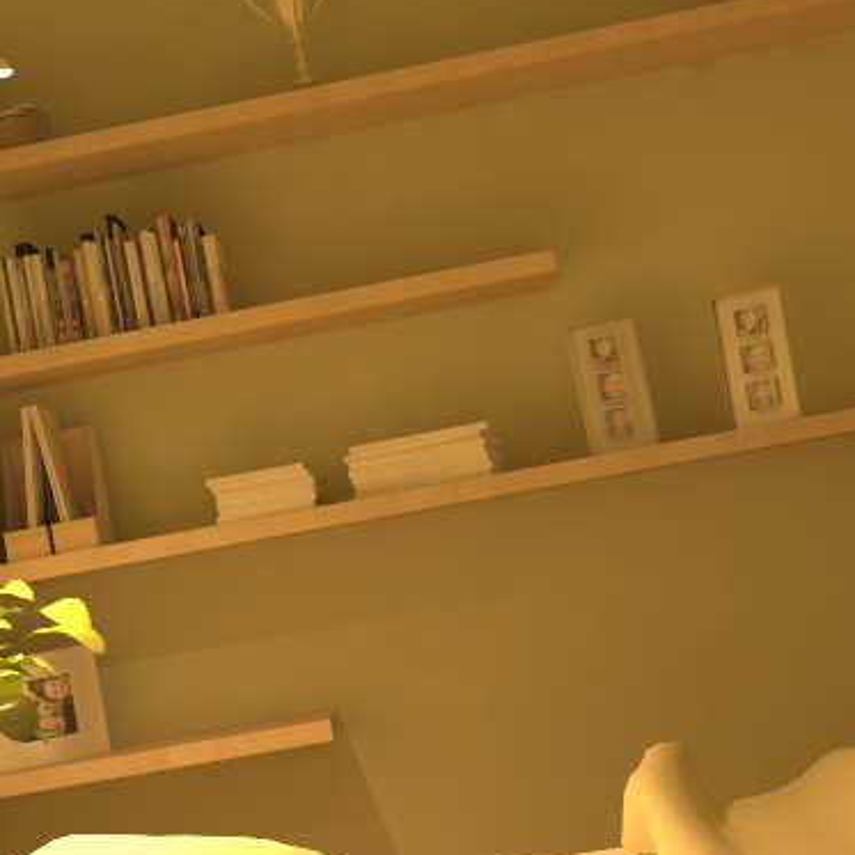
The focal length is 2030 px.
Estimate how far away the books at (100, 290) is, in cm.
409.7
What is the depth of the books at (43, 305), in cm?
411.2
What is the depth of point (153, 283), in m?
4.07
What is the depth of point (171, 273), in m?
4.08
